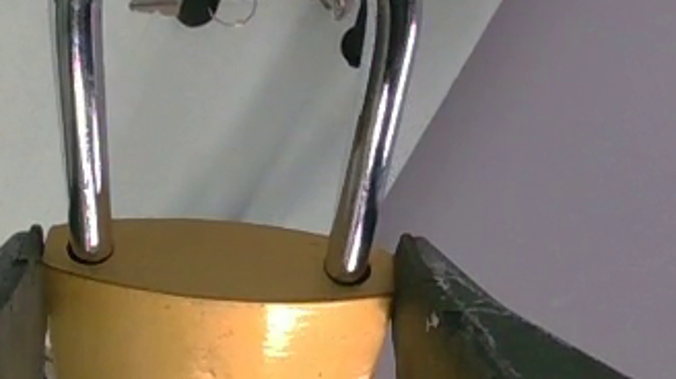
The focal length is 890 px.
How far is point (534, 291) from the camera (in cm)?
76.8
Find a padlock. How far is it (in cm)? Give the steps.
Pixel: (217, 363)
Edge pixels: (64, 134), (392, 145)
Span in the image = sqrt((392 - 64)**2 + (145 - 134)**2) = 328 px
True span ~ 4.8 cm
Depth = focal length * true span / span in the image = 890 * 4.8 / 328 = 13.0 cm
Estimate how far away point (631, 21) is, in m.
0.748
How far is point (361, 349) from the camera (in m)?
0.139
